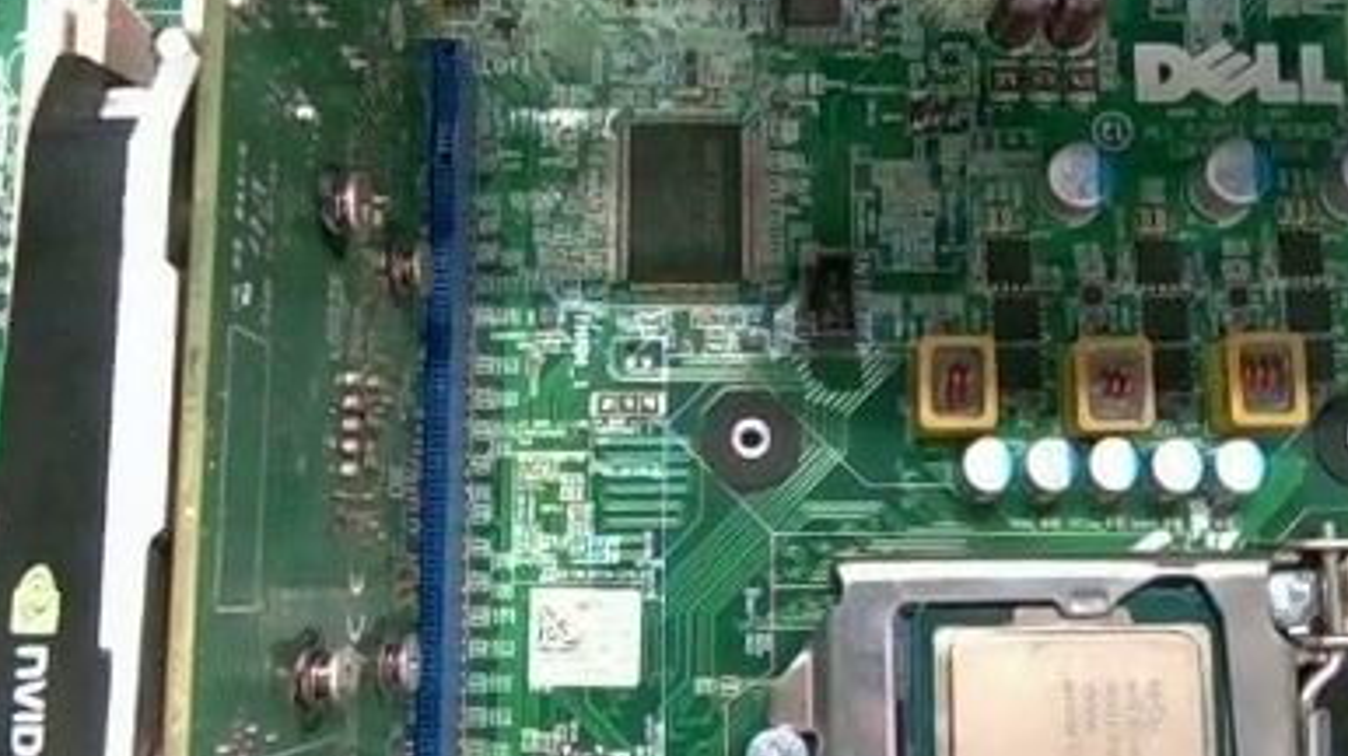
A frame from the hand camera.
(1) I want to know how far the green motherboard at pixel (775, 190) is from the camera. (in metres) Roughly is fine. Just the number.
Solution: 0.17
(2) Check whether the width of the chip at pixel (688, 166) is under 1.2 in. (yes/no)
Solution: yes
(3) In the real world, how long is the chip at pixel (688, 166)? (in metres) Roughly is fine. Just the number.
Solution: 0.02
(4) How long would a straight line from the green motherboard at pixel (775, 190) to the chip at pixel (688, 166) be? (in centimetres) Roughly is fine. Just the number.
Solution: 1
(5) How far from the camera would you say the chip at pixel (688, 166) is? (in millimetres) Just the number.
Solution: 170
